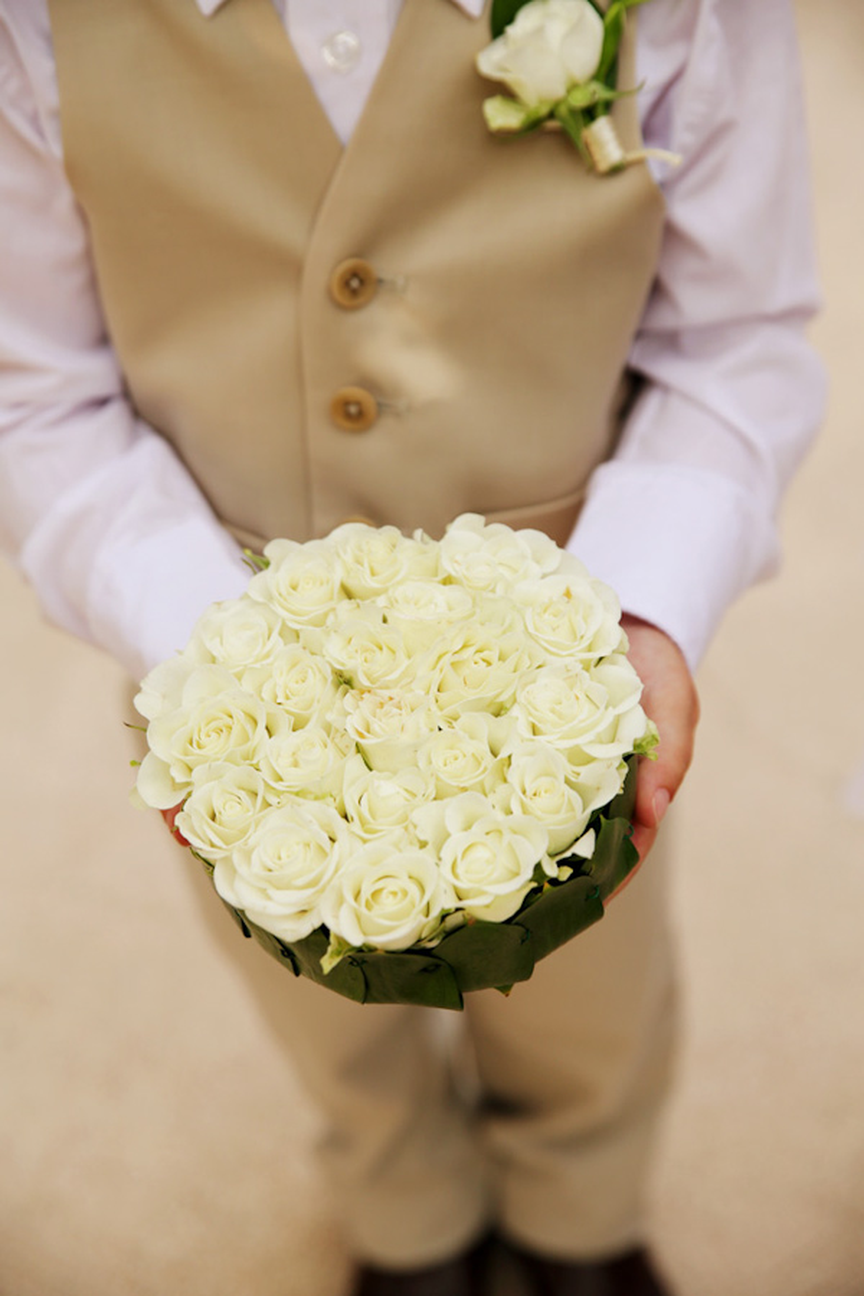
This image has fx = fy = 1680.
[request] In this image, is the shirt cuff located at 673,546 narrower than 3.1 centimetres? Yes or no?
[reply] no
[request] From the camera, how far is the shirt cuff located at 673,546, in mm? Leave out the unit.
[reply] 769
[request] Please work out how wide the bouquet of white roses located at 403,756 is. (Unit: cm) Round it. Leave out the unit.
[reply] 19
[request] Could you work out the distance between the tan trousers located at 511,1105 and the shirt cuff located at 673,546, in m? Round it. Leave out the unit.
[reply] 0.40
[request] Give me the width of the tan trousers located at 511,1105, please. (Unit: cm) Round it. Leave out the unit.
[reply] 20
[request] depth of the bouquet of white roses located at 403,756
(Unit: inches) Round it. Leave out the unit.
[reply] 24
